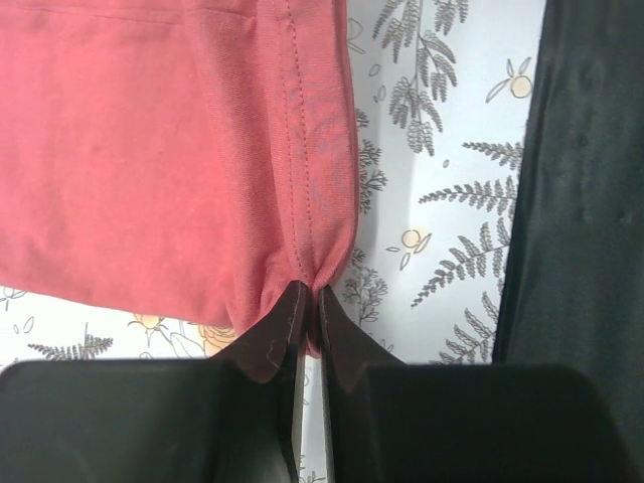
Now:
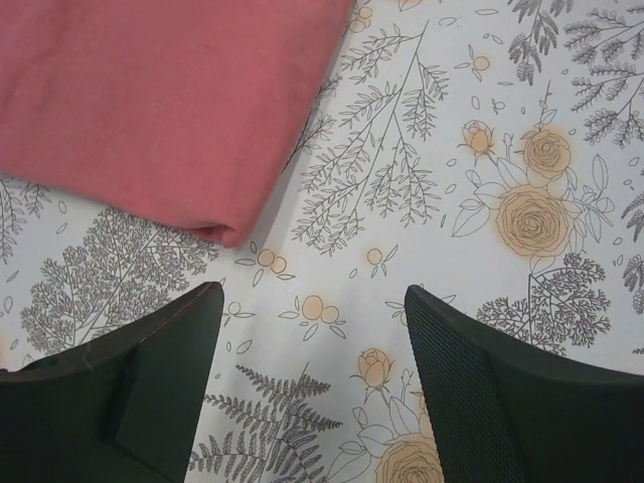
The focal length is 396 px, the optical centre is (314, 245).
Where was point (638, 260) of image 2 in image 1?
[404, 84]
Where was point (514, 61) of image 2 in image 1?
out of view
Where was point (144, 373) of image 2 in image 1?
on the gripper
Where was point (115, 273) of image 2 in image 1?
out of view
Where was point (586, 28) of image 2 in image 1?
out of view
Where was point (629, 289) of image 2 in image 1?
[400, 125]
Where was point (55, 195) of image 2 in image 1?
out of view
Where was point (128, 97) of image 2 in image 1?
out of view
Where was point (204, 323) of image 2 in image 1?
on the gripper
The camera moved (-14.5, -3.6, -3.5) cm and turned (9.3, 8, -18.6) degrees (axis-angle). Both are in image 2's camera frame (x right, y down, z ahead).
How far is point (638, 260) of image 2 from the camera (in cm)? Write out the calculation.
Match in image 1: (404, 84)
Lens distortion: small
Without the rotation = (404, 84) rotated by (-9.3, -8, 18.6) degrees = (379, 183)
Shift in x = 379 - 638 = -259 px
Pixels from centre = 379 - 314 = 65 px
Depth = (focal length × move right - pixels from centre × move ahead) / shift = (396 × (-14.5) - 65 × (-3.5)) / (-259) = (-5742 - (-227.5)) / (-259) = -5514.5 / (-259) = 21.3 cm
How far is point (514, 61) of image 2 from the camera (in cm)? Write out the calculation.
Match in image 1: out of view, so can't triangulate
Depth by eye ≈ 23.0 cm
